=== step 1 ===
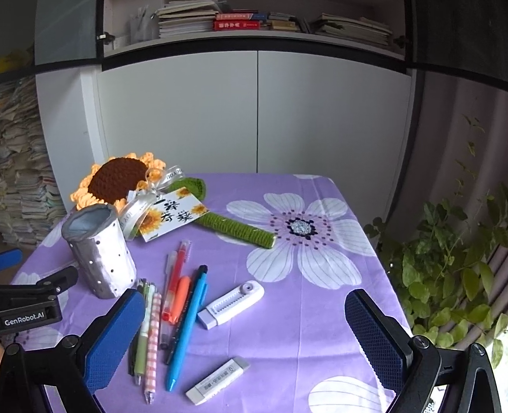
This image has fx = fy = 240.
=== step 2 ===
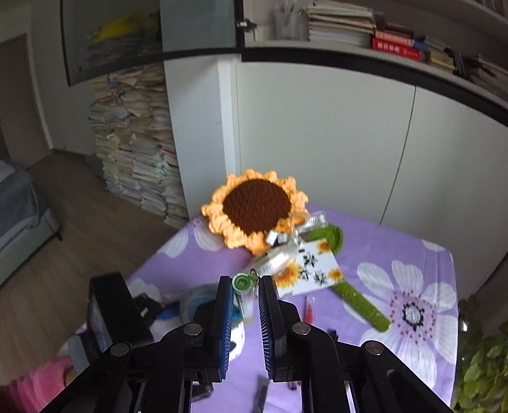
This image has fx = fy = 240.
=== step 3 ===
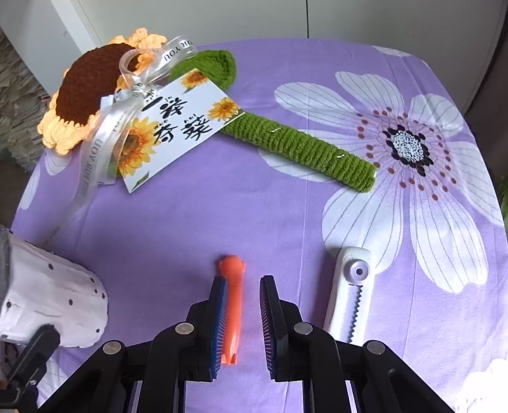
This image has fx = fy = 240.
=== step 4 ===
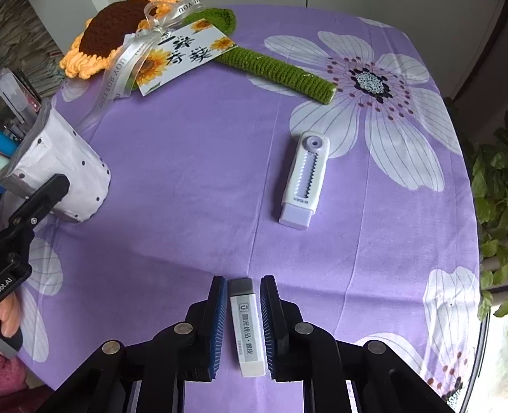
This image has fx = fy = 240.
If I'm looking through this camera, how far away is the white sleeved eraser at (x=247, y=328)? 134 mm.
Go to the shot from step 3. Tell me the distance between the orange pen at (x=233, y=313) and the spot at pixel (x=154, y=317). Around 58 mm.
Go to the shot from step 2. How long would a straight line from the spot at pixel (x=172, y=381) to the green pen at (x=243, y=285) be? About 72 mm apart.
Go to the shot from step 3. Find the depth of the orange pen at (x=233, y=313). Estimated at 132 mm.
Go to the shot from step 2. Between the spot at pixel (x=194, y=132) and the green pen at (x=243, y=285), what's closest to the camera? Closer: the green pen at (x=243, y=285)
